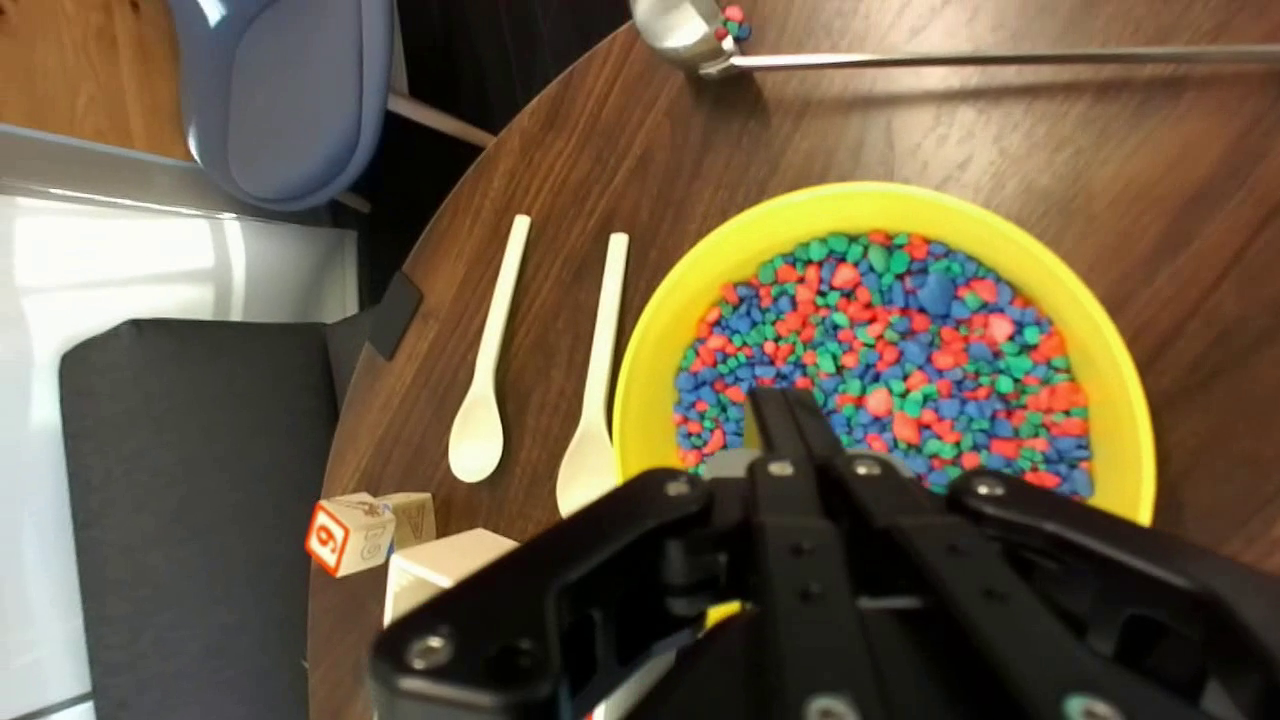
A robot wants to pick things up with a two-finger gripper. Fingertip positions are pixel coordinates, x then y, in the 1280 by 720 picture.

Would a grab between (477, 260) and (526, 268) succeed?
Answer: No

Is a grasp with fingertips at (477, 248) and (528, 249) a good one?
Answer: No

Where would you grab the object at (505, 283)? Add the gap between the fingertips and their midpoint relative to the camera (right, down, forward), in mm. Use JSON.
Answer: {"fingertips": [[468, 364], [518, 372]], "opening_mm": 36, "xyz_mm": [-84, 3, 405]}

